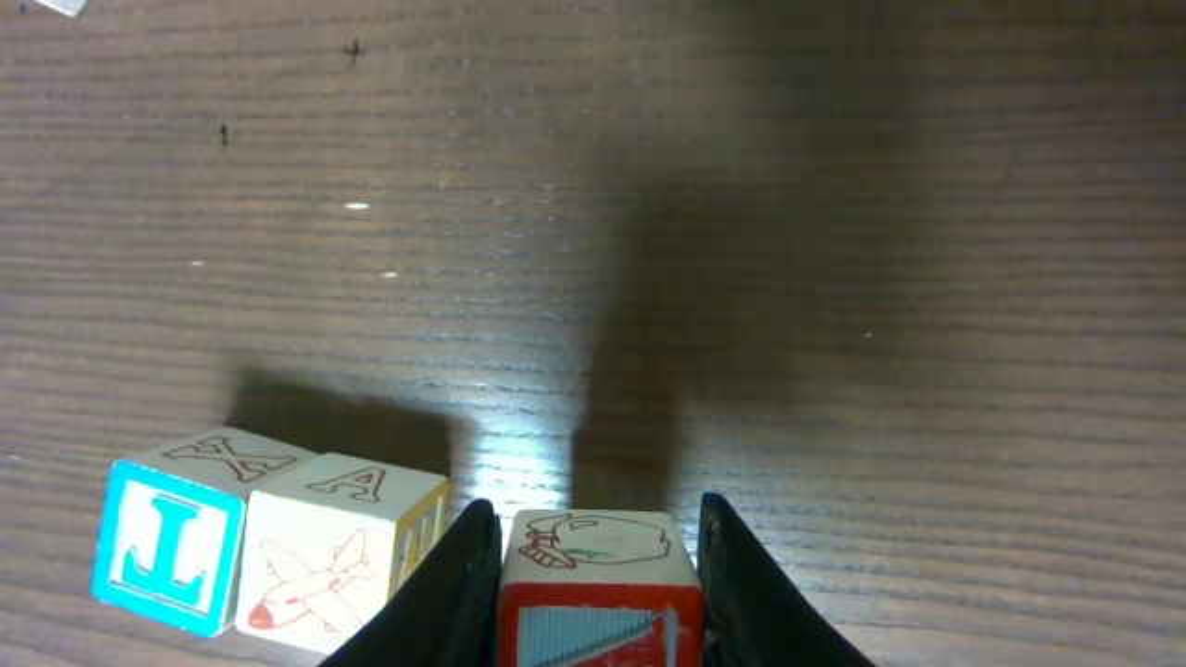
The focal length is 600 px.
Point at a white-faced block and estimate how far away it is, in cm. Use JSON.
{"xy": [347, 517], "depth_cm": 11.3}
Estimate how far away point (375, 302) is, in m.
0.141
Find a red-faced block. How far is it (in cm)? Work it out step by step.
Position in the image: (599, 599)
Edges: (501, 588), (699, 588)
Apparent size = 699 - 501 = 198 px
Physical size ≈ 2.5 cm
Depth = focal length × physical size / apparent size = 600 × 2.5 / 198 = 7.6 cm
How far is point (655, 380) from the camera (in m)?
0.133
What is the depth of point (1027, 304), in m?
0.122
